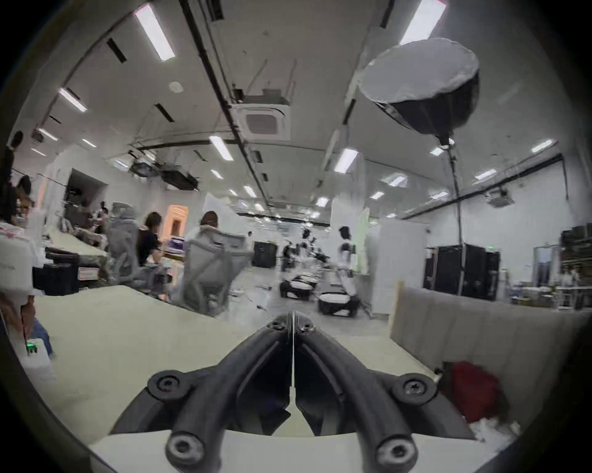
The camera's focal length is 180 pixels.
Relative to the camera, the spot at (357, 206) sits at a depth of 5.78 m.
In this photo, of the spot at (334, 297) and the spot at (177, 154), the more distant one is the spot at (177, 154).
The camera sees the spot at (233, 218) at a depth of 7.48 m.
Of the spot at (206, 312) and the spot at (359, 98), the one farther from the camera is the spot at (359, 98).
The image puts the spot at (413, 311) at a depth of 0.73 m.
The spot at (357, 206) lies at a distance from the spot at (233, 218) of about 5.21 m.
